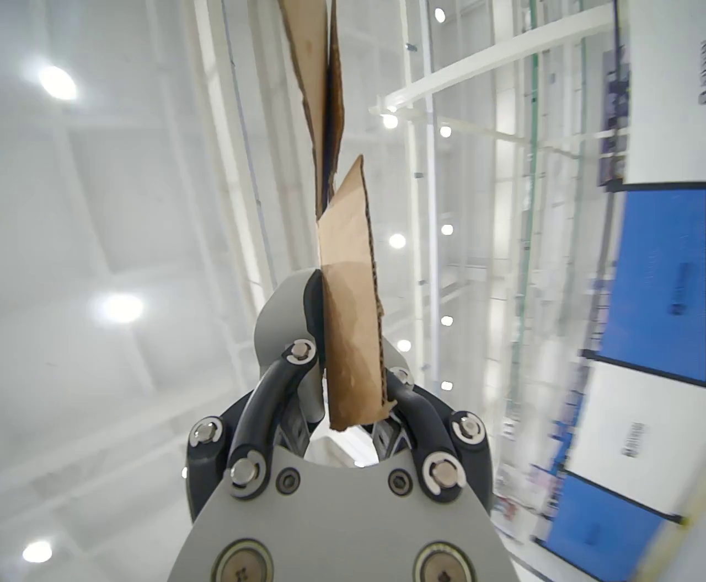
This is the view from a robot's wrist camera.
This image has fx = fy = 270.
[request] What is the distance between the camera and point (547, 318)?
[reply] 3.97m
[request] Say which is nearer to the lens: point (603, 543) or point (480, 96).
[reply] point (603, 543)
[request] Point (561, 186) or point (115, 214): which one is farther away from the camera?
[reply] point (561, 186)
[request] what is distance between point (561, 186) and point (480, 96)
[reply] 1.72m
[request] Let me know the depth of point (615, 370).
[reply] 2.13m
